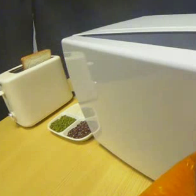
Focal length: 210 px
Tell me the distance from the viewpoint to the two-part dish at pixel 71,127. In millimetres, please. 533 mm.
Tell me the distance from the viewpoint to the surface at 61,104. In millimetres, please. 672 mm.
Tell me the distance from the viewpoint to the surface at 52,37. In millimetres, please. 923 mm.
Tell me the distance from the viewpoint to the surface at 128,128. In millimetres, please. 237 mm.
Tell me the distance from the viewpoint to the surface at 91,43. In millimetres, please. 234 mm.
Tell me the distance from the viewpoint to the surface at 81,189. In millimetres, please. 335 mm.
